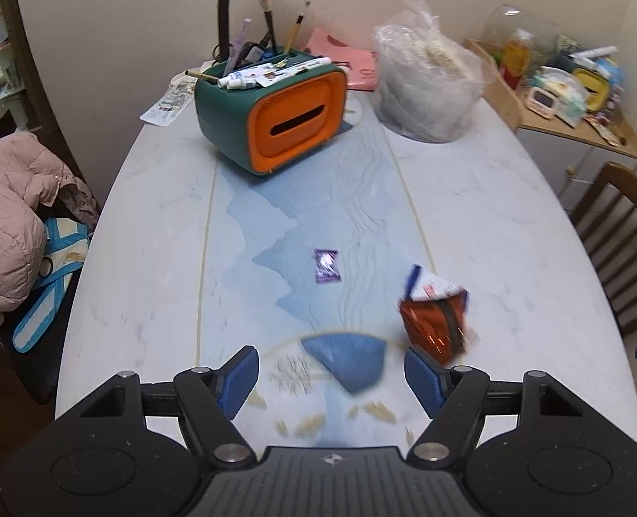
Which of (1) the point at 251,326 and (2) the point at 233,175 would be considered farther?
(2) the point at 233,175

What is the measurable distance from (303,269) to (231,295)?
9.2 cm

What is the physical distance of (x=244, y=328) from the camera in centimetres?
36.5

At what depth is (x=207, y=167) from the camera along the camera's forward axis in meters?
0.511

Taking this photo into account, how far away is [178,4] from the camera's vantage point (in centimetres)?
61.3

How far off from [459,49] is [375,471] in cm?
66.3

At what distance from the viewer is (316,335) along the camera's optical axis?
1.199 ft

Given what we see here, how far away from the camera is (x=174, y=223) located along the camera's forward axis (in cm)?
44.5

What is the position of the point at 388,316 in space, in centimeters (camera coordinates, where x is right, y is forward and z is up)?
(8.0, 38.2, -6.6)

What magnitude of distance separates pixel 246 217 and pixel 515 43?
742 millimetres

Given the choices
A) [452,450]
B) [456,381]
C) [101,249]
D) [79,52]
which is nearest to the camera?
[452,450]

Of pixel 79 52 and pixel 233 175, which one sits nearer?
pixel 233 175

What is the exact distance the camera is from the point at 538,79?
0.651 m

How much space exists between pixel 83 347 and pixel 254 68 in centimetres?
42.3

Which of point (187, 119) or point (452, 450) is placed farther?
point (187, 119)

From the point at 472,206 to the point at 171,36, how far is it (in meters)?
0.818

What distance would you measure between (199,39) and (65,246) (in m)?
0.643

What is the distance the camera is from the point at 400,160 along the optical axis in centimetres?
54.3

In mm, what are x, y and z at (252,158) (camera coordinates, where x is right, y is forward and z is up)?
(-89, 439, 135)

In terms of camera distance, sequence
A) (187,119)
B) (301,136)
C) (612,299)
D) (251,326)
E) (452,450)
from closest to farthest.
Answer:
(452,450) < (251,326) < (301,136) < (187,119) < (612,299)

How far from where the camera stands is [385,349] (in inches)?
14.12

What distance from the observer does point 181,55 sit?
2.413 ft

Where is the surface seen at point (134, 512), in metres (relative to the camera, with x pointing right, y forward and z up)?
(-0.032, 0.039, -0.042)
